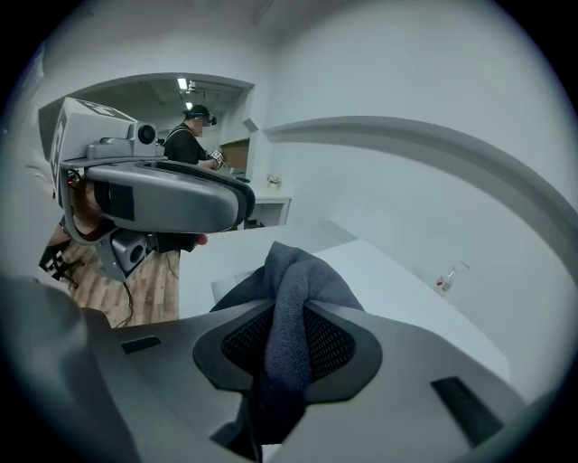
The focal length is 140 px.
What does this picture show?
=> A wrist or hand-held gripper camera view of dark fabric at the gripper over a white table, with another gripper device to the left and a person in a cap in the background.
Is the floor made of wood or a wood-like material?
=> Yes, it looks like wood.
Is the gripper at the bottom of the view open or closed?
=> Closed on the fabric.
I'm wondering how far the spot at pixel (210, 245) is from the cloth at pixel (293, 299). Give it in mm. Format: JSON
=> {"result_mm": 559}
